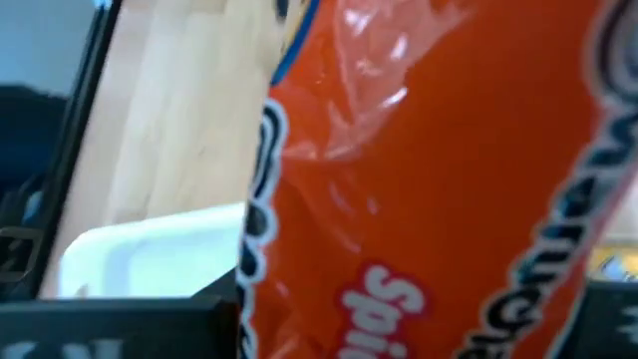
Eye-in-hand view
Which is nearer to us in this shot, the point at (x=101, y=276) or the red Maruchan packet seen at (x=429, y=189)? the red Maruchan packet seen at (x=429, y=189)
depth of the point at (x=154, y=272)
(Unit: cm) 32.5 cm
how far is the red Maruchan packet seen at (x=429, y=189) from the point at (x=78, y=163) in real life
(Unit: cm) 42.0 cm
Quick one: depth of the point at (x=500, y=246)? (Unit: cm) 4.9 cm
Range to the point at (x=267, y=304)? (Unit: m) 0.056 m
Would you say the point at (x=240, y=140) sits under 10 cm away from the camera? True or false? false
